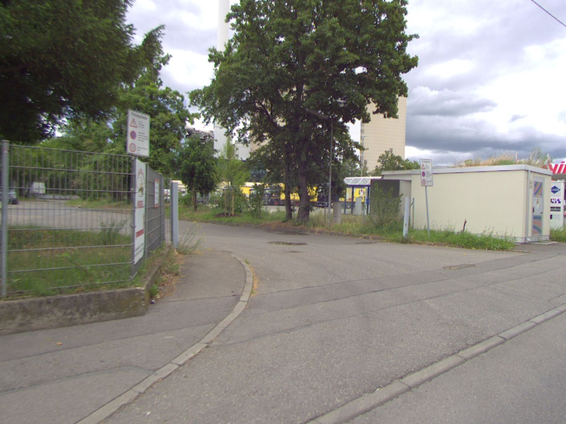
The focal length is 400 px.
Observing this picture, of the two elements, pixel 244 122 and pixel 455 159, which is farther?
pixel 244 122

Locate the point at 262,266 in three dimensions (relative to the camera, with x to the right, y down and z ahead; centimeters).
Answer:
(-41, 106, 818)

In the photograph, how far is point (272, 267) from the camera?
26.6 feet

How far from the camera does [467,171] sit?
1612 centimetres

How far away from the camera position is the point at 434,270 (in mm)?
8667

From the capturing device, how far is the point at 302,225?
769 inches

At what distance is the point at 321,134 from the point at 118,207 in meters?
17.0

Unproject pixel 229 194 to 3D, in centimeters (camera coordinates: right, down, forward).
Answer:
(-339, -110, 2579)

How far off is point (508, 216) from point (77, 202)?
14962 mm

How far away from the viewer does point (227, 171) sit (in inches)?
1002

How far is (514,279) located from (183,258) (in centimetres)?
672

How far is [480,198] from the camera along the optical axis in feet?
51.4

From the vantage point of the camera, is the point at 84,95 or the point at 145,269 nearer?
the point at 145,269

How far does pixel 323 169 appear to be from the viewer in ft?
65.8

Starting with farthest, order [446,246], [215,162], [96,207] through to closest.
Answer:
[215,162] > [446,246] > [96,207]

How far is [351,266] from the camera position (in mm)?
8689

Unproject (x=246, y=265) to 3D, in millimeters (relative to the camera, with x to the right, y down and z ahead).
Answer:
(-710, 1003, 7814)

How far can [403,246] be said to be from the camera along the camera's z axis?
12907mm

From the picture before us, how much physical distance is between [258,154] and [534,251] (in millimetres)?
13320

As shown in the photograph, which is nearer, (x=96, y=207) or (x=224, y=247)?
(x=96, y=207)

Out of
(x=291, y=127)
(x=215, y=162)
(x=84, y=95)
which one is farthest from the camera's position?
(x=215, y=162)

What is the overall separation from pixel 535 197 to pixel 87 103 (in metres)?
15.1

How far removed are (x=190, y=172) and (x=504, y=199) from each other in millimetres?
19493
